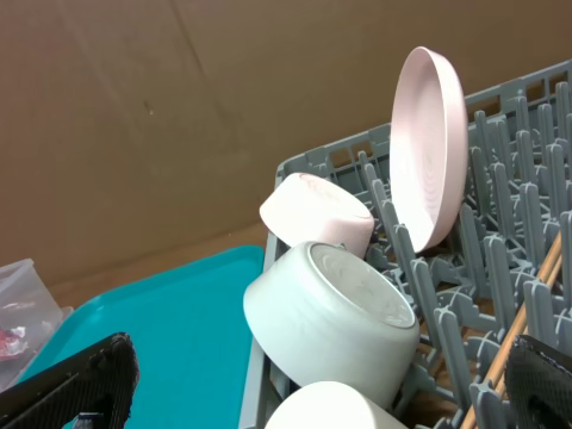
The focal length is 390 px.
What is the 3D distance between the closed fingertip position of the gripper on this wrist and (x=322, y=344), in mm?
115

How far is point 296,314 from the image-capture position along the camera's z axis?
0.21 meters

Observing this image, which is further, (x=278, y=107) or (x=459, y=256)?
(x=278, y=107)

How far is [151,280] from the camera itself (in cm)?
58.7

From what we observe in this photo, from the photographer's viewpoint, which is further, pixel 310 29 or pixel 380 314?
pixel 310 29

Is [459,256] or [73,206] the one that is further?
[73,206]

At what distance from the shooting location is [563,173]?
337mm

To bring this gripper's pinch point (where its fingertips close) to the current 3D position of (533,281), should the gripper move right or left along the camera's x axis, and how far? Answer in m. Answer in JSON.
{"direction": "right", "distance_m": 0.127}

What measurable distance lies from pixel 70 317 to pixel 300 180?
408 millimetres

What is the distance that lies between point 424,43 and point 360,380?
482 mm

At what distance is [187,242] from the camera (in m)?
0.70

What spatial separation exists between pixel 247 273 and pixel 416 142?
0.896 feet

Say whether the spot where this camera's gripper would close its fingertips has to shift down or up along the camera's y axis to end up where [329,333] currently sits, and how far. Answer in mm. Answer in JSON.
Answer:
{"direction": "down", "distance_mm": 28}

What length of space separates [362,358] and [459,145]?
16.4 cm

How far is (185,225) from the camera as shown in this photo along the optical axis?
688 mm

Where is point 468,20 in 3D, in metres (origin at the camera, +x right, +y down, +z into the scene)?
(0.250, -0.264, 0.503)

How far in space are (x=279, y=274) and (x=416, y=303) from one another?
0.522 ft

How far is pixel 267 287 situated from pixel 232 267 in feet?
1.07

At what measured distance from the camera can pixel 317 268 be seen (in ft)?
0.74

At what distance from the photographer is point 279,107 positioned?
1.907ft

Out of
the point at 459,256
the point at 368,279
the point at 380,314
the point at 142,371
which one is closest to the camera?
the point at 380,314

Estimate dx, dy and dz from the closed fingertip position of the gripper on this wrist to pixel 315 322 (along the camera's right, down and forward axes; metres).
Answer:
(0.008, 0.023, 0.112)

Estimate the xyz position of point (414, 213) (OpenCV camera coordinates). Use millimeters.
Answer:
(129, -1, 378)

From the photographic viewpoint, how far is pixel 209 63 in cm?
56.1

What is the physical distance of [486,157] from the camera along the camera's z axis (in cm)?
49.5

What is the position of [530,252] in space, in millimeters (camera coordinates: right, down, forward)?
(210, 32, 314)

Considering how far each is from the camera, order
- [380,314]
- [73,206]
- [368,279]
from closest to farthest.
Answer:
[380,314]
[368,279]
[73,206]
